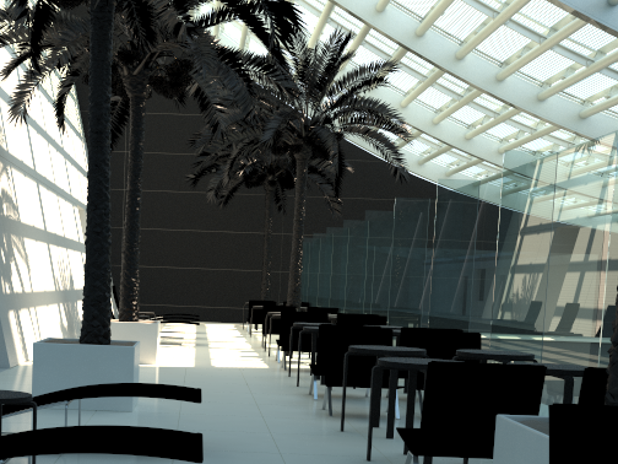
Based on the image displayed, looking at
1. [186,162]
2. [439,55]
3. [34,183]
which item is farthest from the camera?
[186,162]

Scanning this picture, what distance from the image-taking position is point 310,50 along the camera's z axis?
23.0 metres

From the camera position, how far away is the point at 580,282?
9.81 m

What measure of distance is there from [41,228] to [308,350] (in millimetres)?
6833

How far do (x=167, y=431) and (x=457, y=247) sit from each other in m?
8.15

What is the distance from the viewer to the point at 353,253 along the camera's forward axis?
21994mm

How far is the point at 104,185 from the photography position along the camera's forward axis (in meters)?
10.9

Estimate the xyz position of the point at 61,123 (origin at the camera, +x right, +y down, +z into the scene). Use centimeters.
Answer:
(-412, -181, 1804)

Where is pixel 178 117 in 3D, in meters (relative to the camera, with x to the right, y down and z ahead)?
(-4.27, -3.68, 35.62)

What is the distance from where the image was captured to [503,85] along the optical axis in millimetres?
23680

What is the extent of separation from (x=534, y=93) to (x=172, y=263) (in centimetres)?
1526

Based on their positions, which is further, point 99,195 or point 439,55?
point 439,55

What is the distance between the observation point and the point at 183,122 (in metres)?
35.7

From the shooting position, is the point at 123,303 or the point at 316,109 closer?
the point at 123,303

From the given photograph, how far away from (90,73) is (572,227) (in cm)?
490

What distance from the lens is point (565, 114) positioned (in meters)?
23.8

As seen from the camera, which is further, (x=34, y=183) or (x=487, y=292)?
(x=34, y=183)

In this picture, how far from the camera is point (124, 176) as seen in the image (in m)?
35.4

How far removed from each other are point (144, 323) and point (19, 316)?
1.92 m

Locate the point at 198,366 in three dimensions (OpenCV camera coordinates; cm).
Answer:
(-170, 205, 1643)

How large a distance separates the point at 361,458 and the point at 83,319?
3890mm

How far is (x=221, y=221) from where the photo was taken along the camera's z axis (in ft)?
117

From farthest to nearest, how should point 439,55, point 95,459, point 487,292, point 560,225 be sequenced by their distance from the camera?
point 439,55
point 487,292
point 560,225
point 95,459
